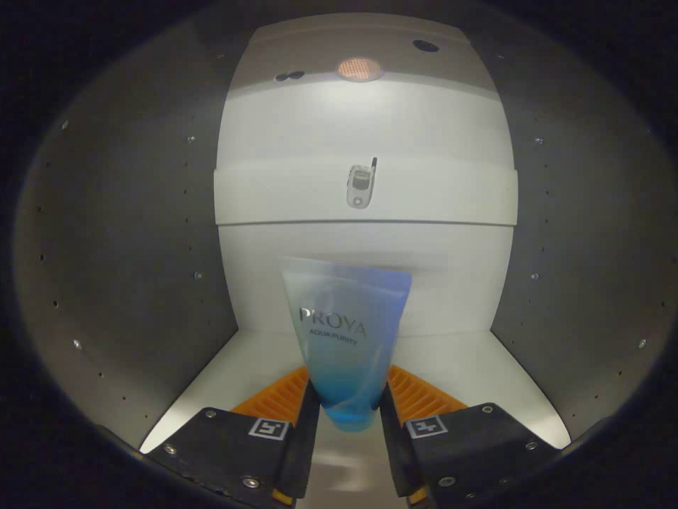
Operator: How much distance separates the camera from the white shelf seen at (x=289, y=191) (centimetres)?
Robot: 22.5
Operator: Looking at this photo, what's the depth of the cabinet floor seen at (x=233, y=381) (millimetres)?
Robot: 187
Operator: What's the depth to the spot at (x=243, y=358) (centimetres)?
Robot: 22.8
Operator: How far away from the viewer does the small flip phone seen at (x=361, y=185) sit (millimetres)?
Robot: 216
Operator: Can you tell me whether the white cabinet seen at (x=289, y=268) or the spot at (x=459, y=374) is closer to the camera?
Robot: white cabinet seen at (x=289, y=268)
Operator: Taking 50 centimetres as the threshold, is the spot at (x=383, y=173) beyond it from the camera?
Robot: no
